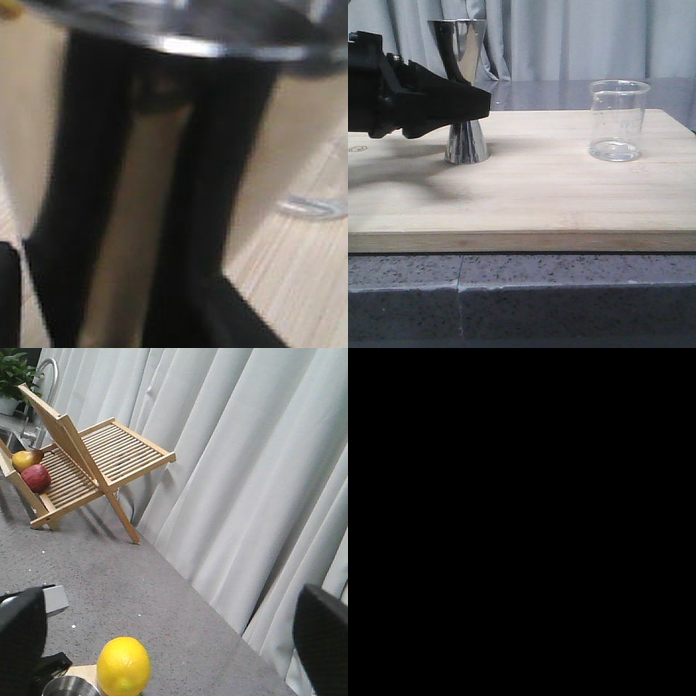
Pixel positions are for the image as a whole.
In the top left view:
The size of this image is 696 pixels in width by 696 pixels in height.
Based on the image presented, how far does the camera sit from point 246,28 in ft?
0.31

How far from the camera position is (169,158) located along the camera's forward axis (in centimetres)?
6.7

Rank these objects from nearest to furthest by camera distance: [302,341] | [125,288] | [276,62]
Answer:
[276,62], [125,288], [302,341]

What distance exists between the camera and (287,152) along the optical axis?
72 mm

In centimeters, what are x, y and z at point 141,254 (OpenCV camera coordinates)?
(-0.3, 0.8, 7.8)

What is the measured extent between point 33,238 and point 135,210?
0.050 ft

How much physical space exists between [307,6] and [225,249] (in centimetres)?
3.1

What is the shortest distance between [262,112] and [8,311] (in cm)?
4.8

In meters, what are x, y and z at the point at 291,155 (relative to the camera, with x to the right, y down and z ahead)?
(0.011, -0.002, 0.073)

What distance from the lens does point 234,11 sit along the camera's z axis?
9.7 cm

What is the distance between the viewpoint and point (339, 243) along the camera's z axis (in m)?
0.23

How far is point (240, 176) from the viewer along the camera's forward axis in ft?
0.23

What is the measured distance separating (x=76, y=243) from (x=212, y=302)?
0.083 ft

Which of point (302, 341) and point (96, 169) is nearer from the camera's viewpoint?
point (96, 169)

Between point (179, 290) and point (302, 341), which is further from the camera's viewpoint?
point (302, 341)

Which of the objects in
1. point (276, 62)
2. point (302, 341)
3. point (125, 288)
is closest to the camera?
point (276, 62)

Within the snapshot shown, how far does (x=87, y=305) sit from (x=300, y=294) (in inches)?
5.15

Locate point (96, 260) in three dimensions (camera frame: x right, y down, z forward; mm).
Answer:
(-8, 9, 80)

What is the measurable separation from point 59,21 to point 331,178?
0.662 ft

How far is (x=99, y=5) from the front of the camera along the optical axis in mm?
98

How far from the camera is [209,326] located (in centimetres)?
9.2

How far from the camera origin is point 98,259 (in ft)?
0.26
